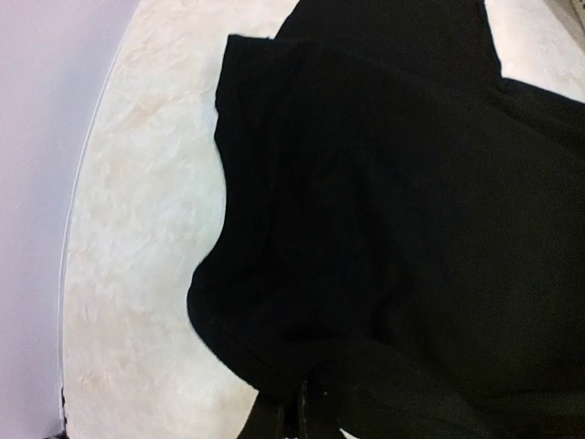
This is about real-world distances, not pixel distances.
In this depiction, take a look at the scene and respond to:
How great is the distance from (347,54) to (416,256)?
0.596 feet

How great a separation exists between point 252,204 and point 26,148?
24.6cm

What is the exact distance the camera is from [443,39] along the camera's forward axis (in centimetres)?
24.7

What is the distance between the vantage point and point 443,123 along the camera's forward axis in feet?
0.75

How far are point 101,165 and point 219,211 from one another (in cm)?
14.4

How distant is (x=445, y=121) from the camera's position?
228mm

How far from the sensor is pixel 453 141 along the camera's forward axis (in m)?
0.23

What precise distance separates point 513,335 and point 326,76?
0.872 ft

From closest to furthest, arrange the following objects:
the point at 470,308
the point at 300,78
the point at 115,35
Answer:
the point at 470,308, the point at 300,78, the point at 115,35

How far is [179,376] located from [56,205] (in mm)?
218

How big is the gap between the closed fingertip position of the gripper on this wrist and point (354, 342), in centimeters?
13.3

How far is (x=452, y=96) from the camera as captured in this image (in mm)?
229

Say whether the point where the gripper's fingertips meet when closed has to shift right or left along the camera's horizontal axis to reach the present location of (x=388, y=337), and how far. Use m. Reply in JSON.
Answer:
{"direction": "right", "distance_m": 0.072}

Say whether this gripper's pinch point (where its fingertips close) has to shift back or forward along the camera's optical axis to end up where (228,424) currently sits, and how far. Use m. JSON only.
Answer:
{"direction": "back", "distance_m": 0.034}

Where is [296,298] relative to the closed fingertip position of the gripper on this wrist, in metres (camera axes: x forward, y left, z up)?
(0.130, -0.004, -0.009)

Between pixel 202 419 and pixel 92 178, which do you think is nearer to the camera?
pixel 202 419

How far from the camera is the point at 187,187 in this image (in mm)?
255

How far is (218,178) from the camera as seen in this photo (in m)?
0.25

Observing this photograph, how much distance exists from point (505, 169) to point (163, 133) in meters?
0.31

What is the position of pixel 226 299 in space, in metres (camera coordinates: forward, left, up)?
(0.227, 0.049, -0.064)

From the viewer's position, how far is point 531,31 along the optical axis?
0.24m

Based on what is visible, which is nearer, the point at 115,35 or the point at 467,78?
the point at 467,78

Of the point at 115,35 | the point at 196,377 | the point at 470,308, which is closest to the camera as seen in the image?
the point at 470,308

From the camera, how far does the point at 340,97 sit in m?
0.24

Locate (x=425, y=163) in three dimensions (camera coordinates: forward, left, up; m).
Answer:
(0.228, -0.107, 0.041)

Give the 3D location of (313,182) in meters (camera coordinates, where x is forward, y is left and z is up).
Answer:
(0.237, -0.017, 0.025)

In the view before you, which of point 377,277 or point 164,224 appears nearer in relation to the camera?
point 377,277
